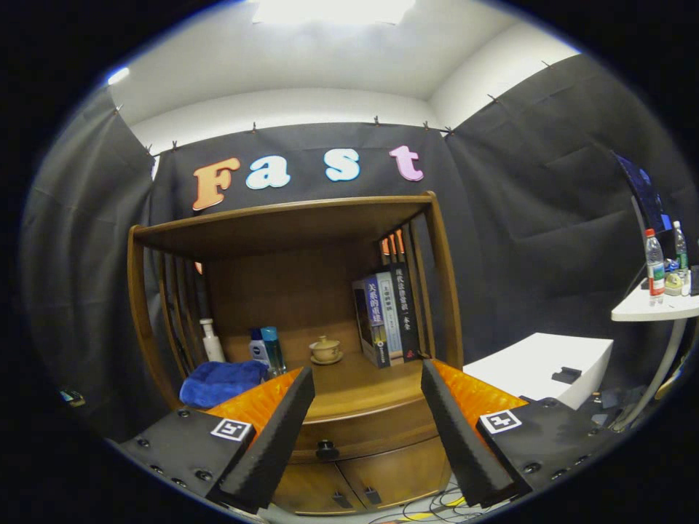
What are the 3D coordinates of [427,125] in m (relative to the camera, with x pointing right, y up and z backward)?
(0.566, 1.204, -1.464)

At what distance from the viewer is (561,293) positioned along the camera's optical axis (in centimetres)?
80.9

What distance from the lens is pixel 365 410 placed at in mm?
334

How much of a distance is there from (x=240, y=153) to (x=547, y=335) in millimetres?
1920

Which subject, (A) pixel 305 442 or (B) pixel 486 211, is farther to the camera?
(B) pixel 486 211

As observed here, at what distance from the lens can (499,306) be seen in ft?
3.86

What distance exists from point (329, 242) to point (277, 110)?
1.53 metres

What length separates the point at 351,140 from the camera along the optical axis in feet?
4.37

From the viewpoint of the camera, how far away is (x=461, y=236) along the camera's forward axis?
51.07 inches

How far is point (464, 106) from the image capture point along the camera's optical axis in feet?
4.50

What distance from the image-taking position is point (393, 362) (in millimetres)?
525

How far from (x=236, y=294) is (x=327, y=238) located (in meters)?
0.34

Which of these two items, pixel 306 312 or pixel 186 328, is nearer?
pixel 186 328

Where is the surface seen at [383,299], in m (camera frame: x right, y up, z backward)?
(0.078, -0.100, -0.545)

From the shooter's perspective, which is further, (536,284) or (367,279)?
(536,284)

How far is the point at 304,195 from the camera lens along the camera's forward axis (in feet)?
3.98

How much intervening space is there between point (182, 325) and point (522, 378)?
2.919 feet
